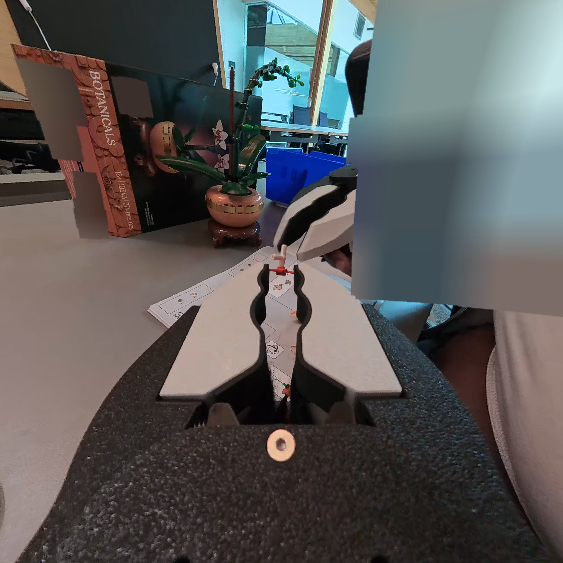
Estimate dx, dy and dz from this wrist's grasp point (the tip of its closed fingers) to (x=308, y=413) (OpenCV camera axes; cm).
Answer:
(1.8, 10.0, 1.9)

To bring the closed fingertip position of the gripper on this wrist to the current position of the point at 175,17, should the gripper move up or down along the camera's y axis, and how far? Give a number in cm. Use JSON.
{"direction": "up", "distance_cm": 41.1}

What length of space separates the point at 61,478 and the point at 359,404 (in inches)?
6.43

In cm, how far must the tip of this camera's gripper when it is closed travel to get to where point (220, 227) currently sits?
22.5

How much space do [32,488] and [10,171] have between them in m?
2.283

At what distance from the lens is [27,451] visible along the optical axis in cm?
12.9

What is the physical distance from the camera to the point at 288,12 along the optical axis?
4.319 m

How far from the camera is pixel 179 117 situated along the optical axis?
31.6 centimetres

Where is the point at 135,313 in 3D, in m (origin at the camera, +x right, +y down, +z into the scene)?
(-0.136, 0.030, 0.221)

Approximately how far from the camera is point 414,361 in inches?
2.81

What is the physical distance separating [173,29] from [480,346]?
0.613 metres

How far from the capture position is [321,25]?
11.911 feet

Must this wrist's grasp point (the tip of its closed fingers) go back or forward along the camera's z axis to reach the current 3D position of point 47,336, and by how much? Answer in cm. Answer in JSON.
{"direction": "forward", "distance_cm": 4.5}

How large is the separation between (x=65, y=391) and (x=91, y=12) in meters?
0.458

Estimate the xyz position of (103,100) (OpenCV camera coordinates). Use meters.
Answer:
(-0.190, -0.194, 0.253)

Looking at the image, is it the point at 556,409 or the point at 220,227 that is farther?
the point at 220,227

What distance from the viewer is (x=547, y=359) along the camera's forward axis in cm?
14.0

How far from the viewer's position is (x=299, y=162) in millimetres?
472

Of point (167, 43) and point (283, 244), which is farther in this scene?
point (167, 43)

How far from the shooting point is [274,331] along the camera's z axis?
0.737 ft

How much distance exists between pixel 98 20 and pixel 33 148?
1760 millimetres

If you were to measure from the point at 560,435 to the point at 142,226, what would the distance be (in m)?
0.437

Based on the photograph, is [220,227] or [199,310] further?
[220,227]

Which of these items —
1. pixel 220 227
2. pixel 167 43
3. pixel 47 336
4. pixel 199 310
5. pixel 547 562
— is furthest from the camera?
pixel 167 43

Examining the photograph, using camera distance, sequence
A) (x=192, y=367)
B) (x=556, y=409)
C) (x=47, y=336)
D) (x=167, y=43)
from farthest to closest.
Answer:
(x=167, y=43)
(x=47, y=336)
(x=556, y=409)
(x=192, y=367)

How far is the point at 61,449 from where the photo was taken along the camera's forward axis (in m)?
0.132

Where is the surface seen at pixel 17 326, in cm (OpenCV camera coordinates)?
(-21.4, 3.7, 19.2)
